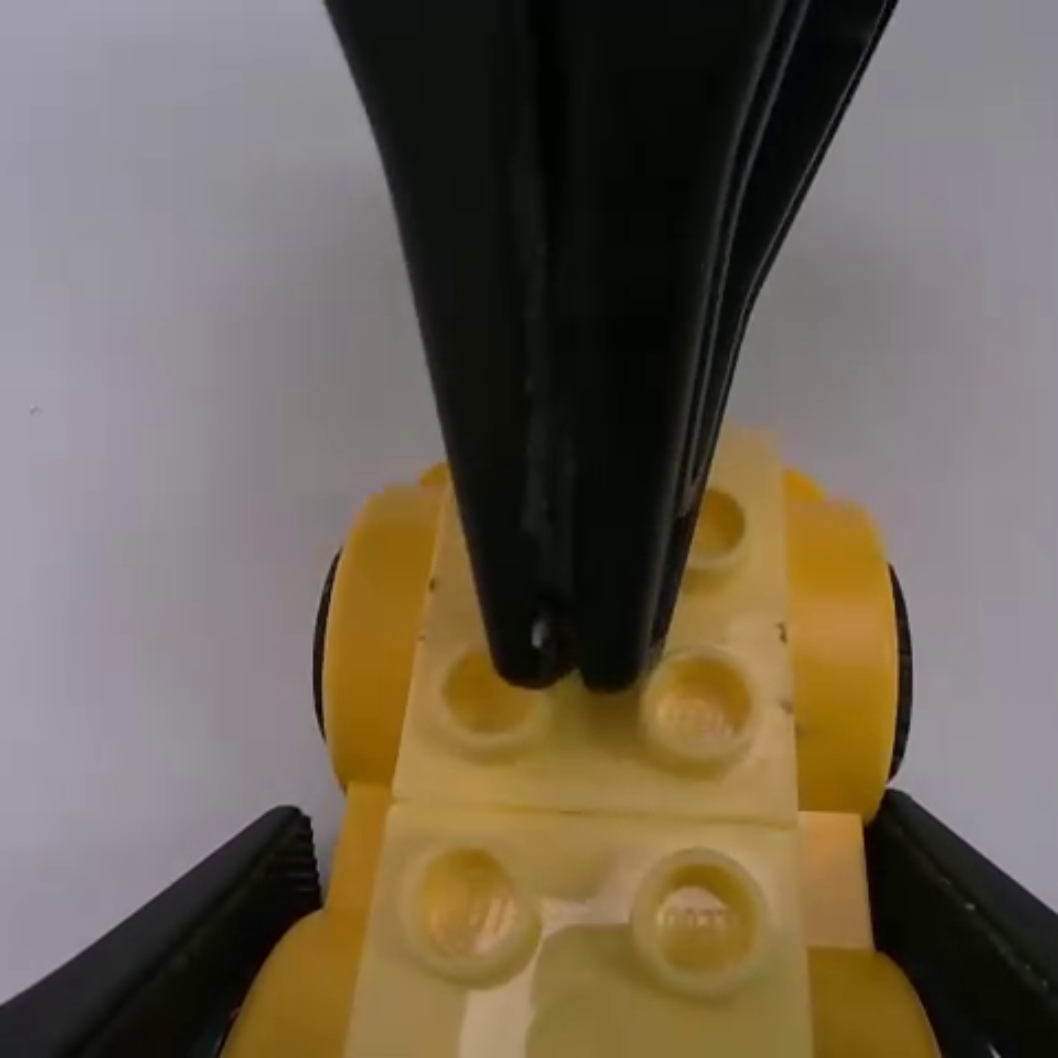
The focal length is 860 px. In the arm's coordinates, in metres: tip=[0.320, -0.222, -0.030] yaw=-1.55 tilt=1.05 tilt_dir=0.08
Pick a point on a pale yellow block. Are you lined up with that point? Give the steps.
Pale yellow block: pixel (503, 946)
Where the gripper would land if it went straight down: (583, 849)
Offset right in the image ≈ -0.002 m
Offset up in the image ≈ -0.014 m
Image right, in the arm's axes = (cos(yaw), sin(yaw)) = (cos(-1.55), sin(-1.55)) = (0.021, -1.000)
Image up, in the arm's axes = (-sin(yaw), cos(yaw)) = (1.000, 0.021)
Move = offset right · image right + offset up · image up = -0.002 · (0.021, -1.000) + (-0.014) · (1.000, 0.021) = (-0.014, 0.002) m
Goal = tip + move = (0.320, -0.222) + (-0.014, 0.002) = (0.306, -0.220) m
Distance to move = √((-0.014)² + 0.002²) = 0.014 m
Lined up (within 0.02 m)? 0.014 < 0.02, so yes
